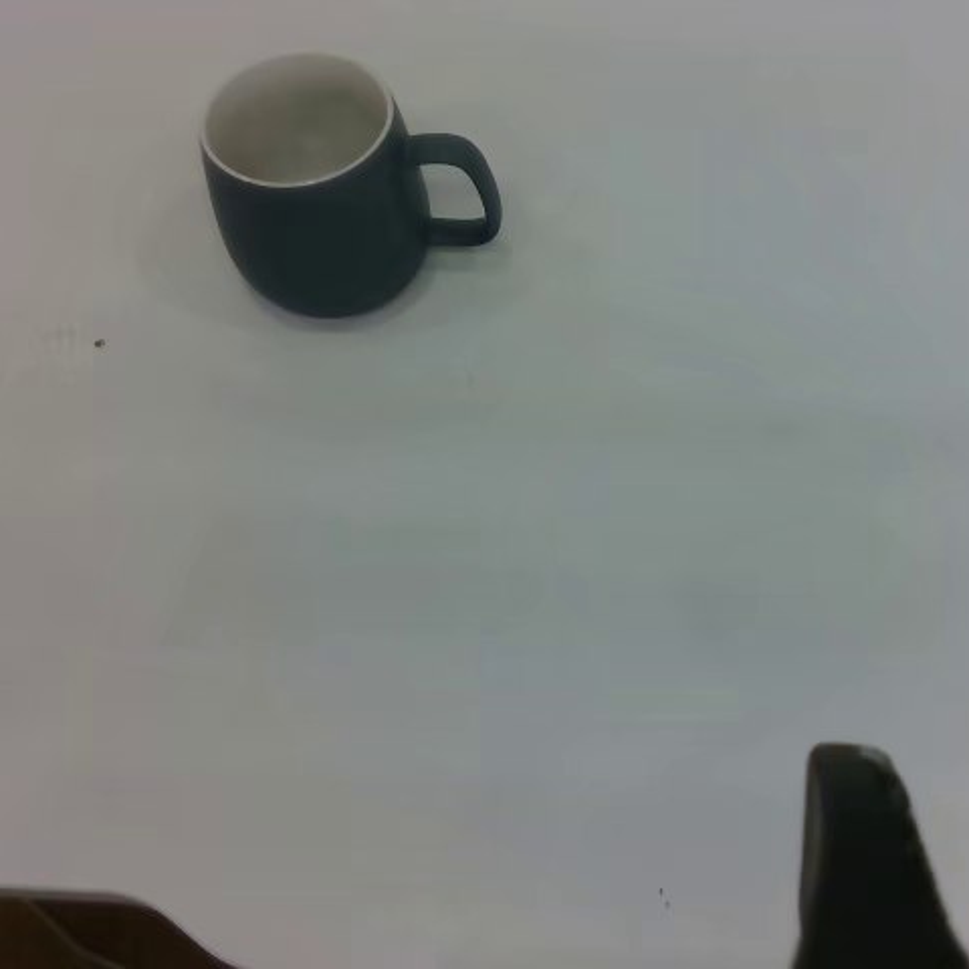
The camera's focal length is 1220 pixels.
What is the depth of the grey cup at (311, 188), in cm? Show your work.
Physical size: about 9.4 cm
Edges: (224, 242), (407, 131)
Apparent size = sqrt((407 - 224)^2 + (242 - 131)^2) = 214 px
Distance from the camera = focal length * physical size / apparent size = 1220 * 9.4 / 214 = 53.6 cm
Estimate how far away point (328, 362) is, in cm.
55.4
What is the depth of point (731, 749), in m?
0.473
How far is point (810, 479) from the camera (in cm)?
52.7
